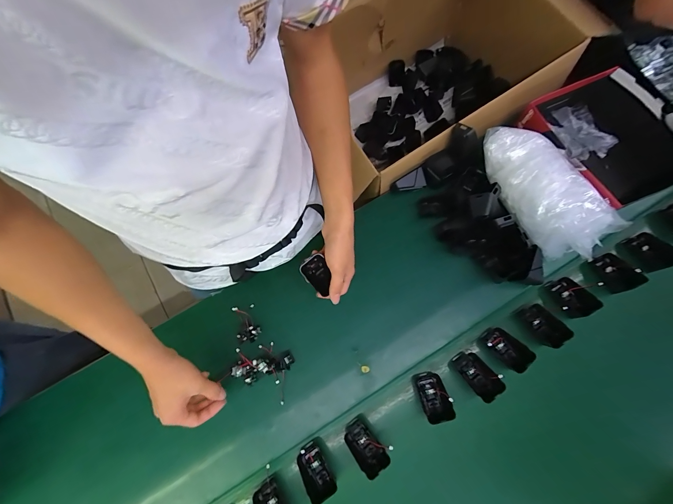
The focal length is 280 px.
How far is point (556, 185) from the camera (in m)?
0.45
